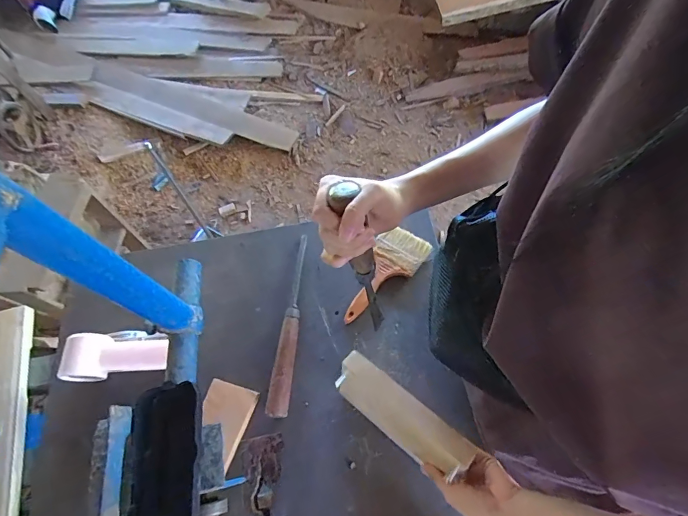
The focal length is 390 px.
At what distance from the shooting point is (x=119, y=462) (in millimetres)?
303

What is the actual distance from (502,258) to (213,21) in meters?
2.50

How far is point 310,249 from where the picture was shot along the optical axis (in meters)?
0.69

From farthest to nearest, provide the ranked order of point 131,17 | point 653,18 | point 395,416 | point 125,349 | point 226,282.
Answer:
1. point 131,17
2. point 226,282
3. point 125,349
4. point 395,416
5. point 653,18

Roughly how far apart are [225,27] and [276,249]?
80.29 inches

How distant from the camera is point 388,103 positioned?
6.278 feet

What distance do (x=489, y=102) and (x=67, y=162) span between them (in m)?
2.00

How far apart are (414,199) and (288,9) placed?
7.667 feet

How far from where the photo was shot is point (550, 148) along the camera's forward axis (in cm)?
27.8

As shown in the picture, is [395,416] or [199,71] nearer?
[395,416]

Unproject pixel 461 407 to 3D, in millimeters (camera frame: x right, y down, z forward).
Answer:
(166, 210, 533)

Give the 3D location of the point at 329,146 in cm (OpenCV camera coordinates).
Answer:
(-6.3, -52.1, 182.2)

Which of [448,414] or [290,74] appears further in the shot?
[290,74]

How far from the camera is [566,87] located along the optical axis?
261 mm

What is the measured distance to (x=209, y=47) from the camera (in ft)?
7.12

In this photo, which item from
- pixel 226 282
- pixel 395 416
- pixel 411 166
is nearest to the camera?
pixel 395 416

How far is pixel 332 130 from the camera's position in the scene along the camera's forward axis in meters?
1.86

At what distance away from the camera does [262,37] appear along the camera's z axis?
6.985 ft

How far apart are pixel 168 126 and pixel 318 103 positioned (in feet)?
2.39

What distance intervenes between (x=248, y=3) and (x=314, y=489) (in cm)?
252.3

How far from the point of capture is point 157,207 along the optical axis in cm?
177.3

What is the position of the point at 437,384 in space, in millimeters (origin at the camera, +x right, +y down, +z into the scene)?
(138, 185, 560)

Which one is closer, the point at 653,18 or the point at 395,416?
the point at 653,18
